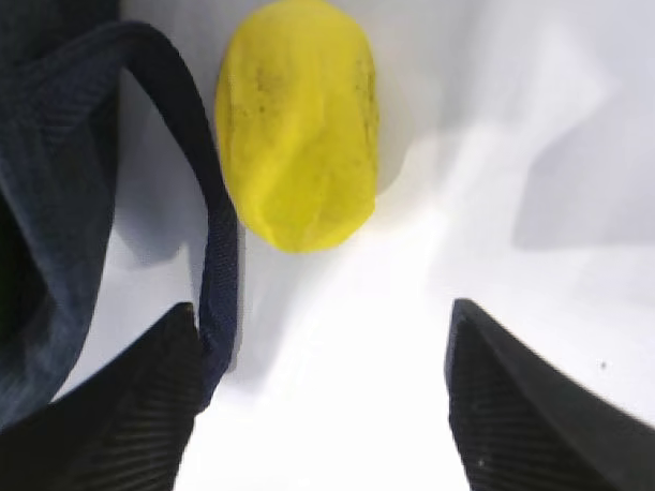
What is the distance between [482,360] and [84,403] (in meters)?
0.067

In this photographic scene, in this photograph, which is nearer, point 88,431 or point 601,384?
point 88,431

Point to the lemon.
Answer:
[298,139]

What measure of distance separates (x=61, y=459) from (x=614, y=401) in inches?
6.56

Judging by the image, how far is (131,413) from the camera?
84 millimetres

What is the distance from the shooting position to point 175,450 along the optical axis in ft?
0.347

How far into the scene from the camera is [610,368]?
0.570 ft

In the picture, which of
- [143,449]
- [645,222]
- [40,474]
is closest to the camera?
[40,474]

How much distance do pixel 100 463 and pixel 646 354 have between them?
0.159 meters

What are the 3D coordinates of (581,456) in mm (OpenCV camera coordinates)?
(31, 25, 65)

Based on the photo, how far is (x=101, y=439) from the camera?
0.073 m

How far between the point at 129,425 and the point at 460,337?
0.064 metres

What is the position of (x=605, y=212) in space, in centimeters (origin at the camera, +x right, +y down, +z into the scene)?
(8.9, -1.1, 17.0)

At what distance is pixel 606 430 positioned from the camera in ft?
0.235

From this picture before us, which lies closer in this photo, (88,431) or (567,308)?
(88,431)

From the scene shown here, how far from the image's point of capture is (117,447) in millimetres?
79

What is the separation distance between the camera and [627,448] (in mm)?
67

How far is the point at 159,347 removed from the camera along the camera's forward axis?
0.322ft

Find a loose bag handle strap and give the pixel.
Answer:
(220, 257)
